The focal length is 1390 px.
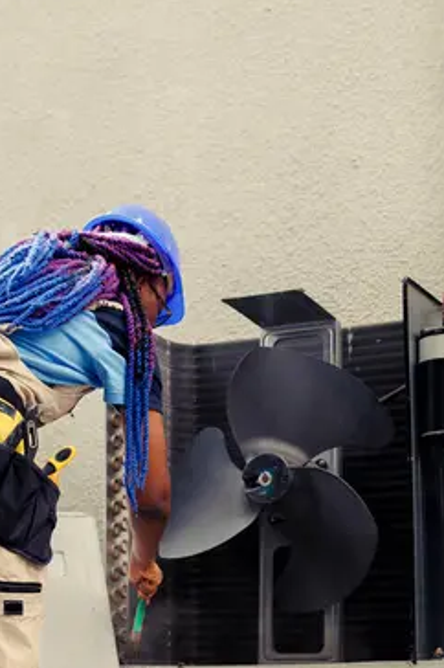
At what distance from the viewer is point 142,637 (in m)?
4.66

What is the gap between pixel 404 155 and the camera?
17.8 ft

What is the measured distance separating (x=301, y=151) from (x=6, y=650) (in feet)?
9.46

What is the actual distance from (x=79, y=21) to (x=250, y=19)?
0.82 m

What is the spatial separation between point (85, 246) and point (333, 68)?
2195mm

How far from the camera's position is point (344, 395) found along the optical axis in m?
4.54

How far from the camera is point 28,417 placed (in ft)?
11.3

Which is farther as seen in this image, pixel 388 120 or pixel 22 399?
pixel 388 120

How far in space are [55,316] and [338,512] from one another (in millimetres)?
1372

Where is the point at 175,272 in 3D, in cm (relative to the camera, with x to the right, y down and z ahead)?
(-13, -17, 387)

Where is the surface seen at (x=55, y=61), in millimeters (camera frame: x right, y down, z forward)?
(-731, -1196, 6166)

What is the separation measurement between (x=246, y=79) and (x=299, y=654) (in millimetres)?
2433

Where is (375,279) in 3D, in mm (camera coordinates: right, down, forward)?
(589, -207, 5379)

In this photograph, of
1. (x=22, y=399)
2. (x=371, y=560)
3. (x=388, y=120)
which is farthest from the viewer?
(x=388, y=120)

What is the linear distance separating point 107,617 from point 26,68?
2789 mm

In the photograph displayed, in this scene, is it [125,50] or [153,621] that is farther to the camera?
[125,50]

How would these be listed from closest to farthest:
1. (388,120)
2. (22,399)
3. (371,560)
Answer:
(22,399) < (371,560) < (388,120)

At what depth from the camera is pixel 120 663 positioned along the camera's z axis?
4537mm

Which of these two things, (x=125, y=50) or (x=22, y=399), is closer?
(x=22, y=399)

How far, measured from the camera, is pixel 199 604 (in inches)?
190

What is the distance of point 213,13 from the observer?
19.3 ft

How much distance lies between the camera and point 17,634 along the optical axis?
10.9 ft

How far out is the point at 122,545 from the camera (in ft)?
15.4
